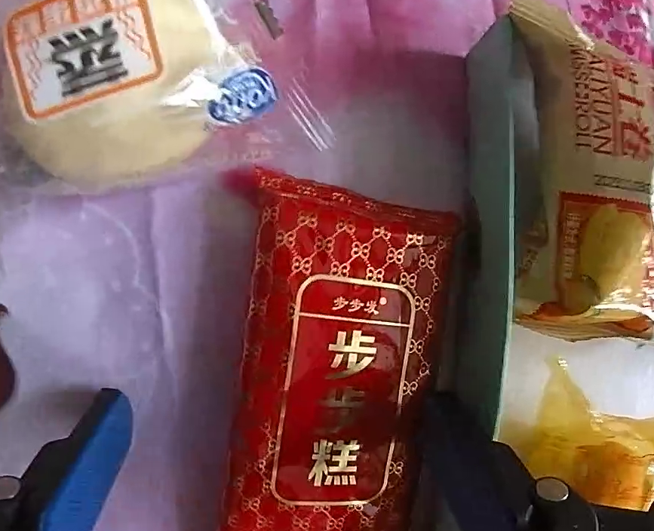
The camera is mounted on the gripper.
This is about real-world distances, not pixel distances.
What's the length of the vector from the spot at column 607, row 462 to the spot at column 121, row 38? roughly 15.0 cm
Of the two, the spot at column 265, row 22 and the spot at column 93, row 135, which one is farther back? the spot at column 265, row 22
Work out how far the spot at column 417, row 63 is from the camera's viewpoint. roughly 13.4 cm
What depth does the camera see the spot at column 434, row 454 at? roughly 10.5 cm
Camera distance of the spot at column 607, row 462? roughly 9.8 cm
